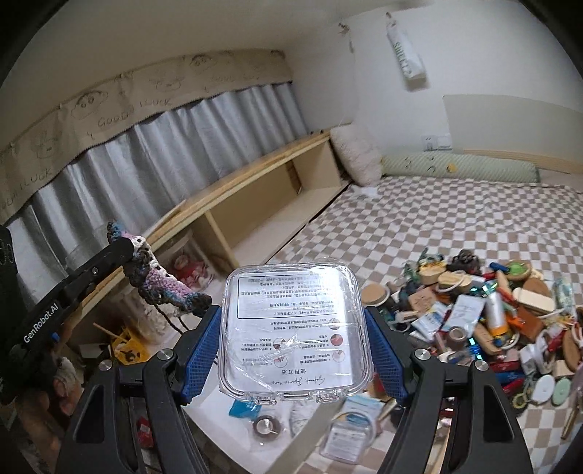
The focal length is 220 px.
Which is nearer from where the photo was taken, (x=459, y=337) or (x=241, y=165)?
(x=459, y=337)

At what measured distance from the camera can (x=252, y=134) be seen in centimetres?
102.6

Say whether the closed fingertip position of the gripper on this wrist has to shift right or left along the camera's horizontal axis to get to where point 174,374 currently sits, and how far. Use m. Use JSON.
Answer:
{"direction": "left", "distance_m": 0.046}

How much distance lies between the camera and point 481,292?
0.368 meters

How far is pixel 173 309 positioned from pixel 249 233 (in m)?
0.504

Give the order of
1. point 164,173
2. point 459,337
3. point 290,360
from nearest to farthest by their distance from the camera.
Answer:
point 290,360
point 459,337
point 164,173

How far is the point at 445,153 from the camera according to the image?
87.6cm

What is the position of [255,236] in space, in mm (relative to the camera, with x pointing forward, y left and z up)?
(955, 164, 61)

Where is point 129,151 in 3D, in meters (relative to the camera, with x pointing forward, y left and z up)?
(0.624, 0.620, 0.379)

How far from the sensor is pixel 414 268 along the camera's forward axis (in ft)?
1.714

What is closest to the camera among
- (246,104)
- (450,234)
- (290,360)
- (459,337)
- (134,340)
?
(290,360)

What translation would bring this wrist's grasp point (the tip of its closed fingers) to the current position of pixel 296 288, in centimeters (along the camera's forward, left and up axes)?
(-1.2, 0.0, 1.7)

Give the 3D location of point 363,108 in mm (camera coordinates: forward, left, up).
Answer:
(1047, -394, 810)

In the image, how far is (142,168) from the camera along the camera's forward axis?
0.677m

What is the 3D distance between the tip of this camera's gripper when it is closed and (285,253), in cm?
66.2

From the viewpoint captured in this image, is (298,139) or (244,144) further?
(298,139)

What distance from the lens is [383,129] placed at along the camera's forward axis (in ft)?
3.493

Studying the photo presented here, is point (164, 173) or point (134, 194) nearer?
point (134, 194)

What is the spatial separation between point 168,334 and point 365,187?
3.314 ft

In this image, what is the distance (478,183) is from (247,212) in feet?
3.541

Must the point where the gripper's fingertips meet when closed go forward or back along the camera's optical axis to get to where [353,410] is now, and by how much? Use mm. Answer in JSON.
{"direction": "forward", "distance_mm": 162}

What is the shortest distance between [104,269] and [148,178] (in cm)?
77.9

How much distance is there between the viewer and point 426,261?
0.538m

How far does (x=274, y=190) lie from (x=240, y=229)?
0.946ft

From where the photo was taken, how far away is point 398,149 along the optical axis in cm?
108.2

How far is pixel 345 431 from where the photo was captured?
27.0cm

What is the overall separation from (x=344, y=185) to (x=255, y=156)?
0.469 metres
